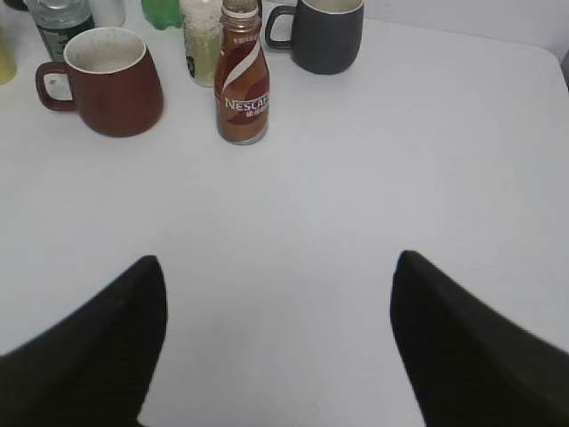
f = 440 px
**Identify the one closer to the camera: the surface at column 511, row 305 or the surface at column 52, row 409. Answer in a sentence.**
Looking at the surface at column 511, row 305 and the surface at column 52, row 409, the camera sits closer to the surface at column 52, row 409.

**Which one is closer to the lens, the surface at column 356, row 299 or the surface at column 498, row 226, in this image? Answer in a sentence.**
When the surface at column 356, row 299 and the surface at column 498, row 226 are compared by distance to the camera, the closer is the surface at column 356, row 299.

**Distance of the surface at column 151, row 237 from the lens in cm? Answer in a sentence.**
The distance between the lens and the surface at column 151, row 237 is 38.6 cm.

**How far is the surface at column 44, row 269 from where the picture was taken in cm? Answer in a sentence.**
The surface at column 44, row 269 has a depth from the camera of 36.1 cm.

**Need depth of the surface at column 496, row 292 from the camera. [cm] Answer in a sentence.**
The depth of the surface at column 496, row 292 is 37.4 cm.

